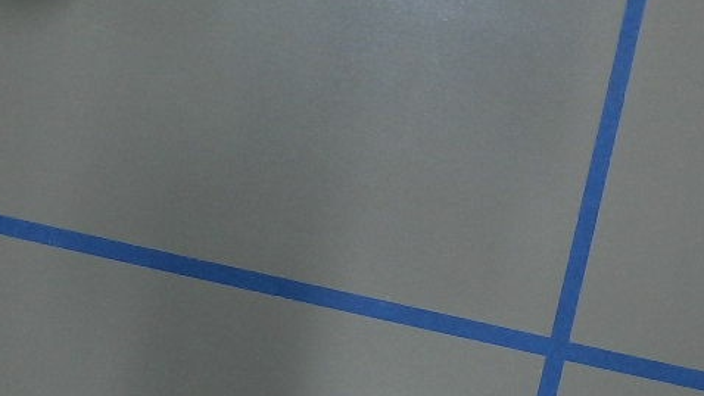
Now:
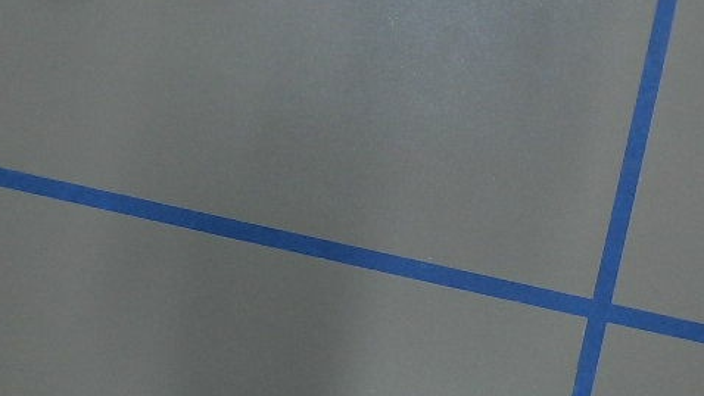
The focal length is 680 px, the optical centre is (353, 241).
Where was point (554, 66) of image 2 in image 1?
[515, 104]
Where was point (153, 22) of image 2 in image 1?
[108, 53]
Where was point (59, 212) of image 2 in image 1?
[9, 248]
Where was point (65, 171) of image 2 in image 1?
[16, 205]
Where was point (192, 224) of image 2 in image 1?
[147, 261]
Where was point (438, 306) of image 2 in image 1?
[396, 345]
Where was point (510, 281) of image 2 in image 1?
[469, 320]
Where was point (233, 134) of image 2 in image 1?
[189, 169]
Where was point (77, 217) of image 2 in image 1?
[28, 253]
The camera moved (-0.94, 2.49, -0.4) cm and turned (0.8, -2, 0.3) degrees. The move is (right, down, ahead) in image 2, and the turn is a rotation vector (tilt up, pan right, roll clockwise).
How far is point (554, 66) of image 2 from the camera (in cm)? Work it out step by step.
In image 1: (515, 104)
Lens distortion: small
With the camera's turn undone = (515, 104) rotated by (-0.8, 2, -0.3) degrees = (539, 112)
Parallax in y = 112 - 66 = 46 px
Pixels from centre = 112 - 241 = -129 px
Depth = (focal length * move down - pixels from centre * move ahead) / parallax = (680 * 2.49 - (-129) * (-0.4)) / 46 = (1693.2 - 51.6) / 46 = 1641.6 / 46 = 35.7 cm
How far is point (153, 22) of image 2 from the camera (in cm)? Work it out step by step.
In image 1: (108, 53)
Lens distortion: small
With the camera's turn undone = (108, 53) rotated by (-0.8, 2, -0.3) degrees = (134, 67)
Parallax in y = 67 - 22 = 45 px
Pixels from centre = 67 - 241 = -174 px
Depth = (focal length * move down - pixels from centre * move ahead) / parallax = (680 * 2.49 - (-174) * (-0.4)) / 45 = (1693.2 - 69.6) / 45 = 1623.6 / 45 = 36.1 cm
